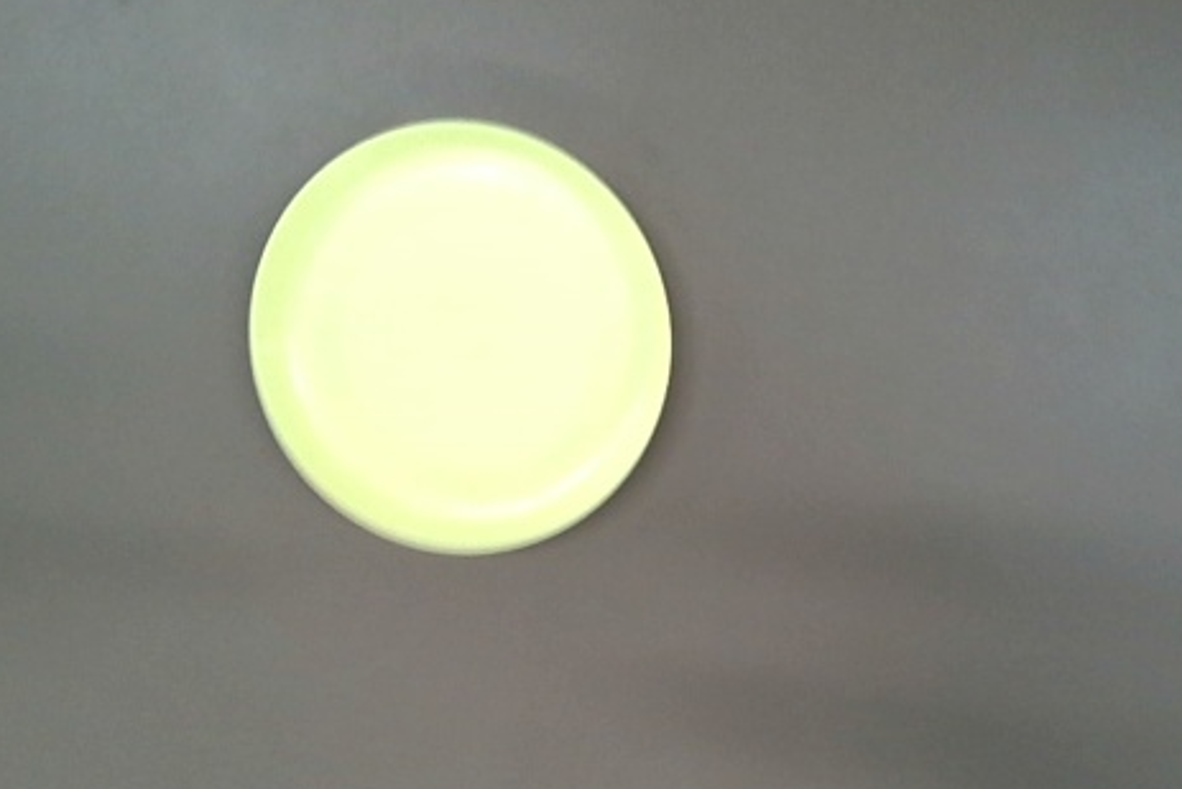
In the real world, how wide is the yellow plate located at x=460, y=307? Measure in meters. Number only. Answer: 0.184
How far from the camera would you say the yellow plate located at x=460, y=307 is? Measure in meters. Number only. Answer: 0.433
